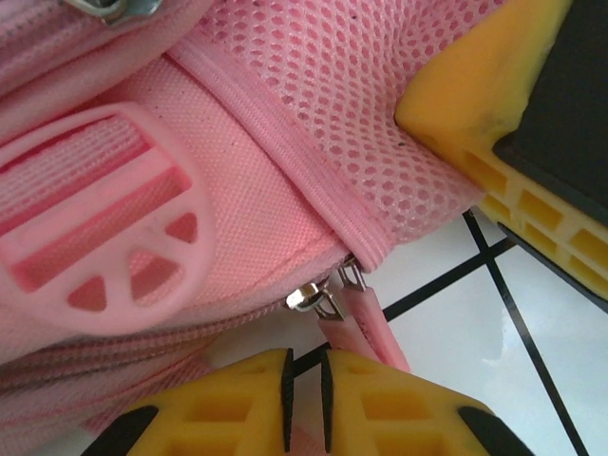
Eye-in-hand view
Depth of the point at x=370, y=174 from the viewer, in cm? 7.3 centimetres
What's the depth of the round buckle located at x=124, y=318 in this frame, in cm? 5.0 centimetres
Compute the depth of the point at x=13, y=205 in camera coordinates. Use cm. 5.0 centimetres
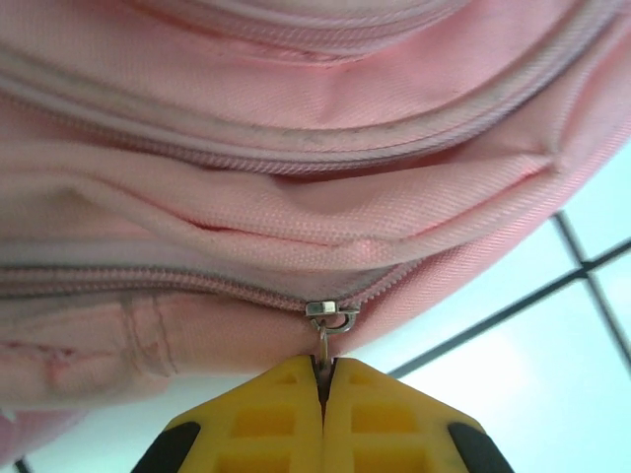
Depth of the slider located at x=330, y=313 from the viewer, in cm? 10.8 centimetres
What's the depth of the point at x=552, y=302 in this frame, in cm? 13.5 centimetres
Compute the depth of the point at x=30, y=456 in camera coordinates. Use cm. 12.2 centimetres
